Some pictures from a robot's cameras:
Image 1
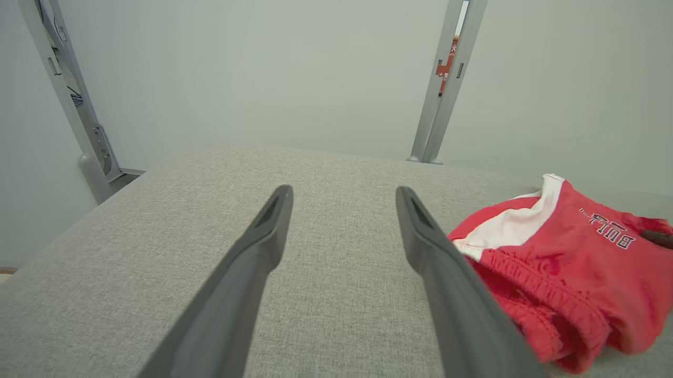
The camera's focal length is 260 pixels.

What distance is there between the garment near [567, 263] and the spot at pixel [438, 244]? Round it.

20 centimeters

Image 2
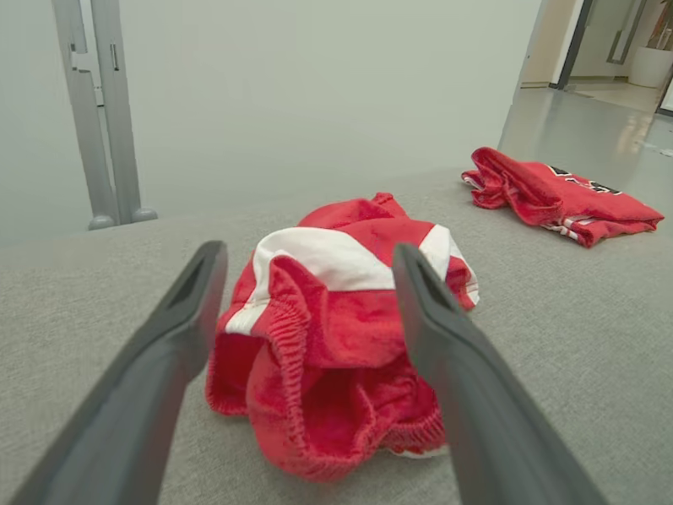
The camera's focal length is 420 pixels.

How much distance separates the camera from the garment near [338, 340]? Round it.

17 centimeters

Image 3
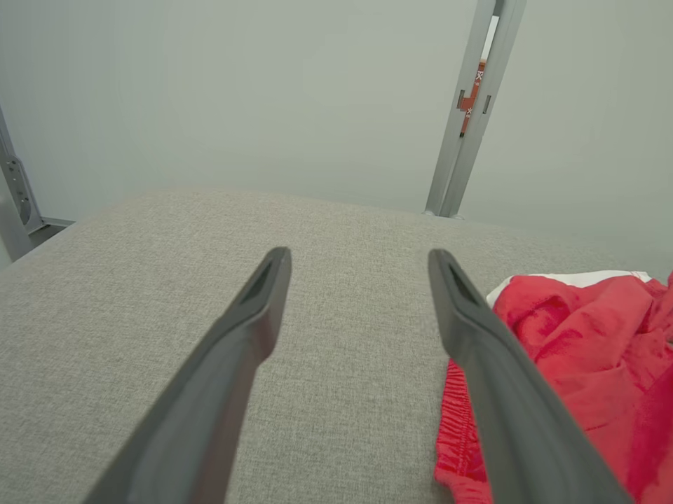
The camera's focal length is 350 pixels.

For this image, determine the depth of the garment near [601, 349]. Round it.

21 centimeters

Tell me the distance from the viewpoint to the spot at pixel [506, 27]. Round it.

57 centimeters

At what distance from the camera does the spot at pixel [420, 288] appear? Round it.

31 centimeters

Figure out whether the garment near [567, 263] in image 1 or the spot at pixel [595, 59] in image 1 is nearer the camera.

The garment near [567, 263] in image 1

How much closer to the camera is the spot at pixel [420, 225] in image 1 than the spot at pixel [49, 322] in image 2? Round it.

17 centimeters

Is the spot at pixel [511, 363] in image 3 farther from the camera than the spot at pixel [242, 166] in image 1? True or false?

False

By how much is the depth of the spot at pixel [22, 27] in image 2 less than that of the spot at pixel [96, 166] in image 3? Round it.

32 centimeters

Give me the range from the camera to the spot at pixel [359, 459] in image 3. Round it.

19 centimeters

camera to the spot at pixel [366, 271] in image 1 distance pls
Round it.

23 centimeters

